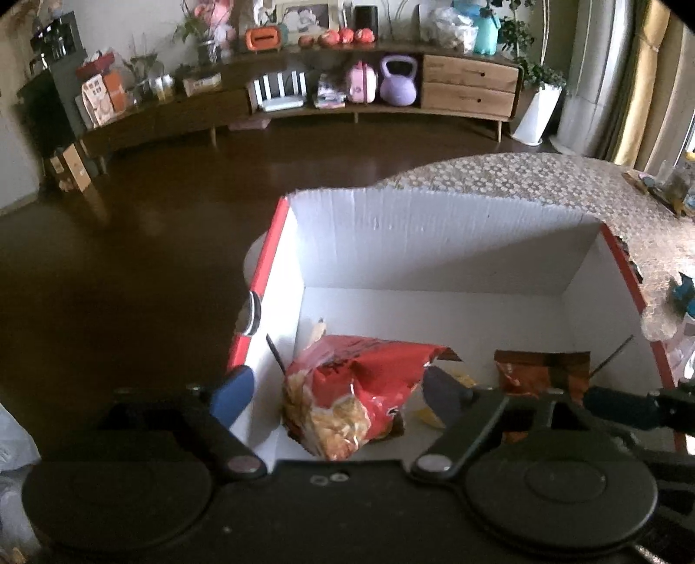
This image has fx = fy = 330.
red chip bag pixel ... (356, 391)
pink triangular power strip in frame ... NO
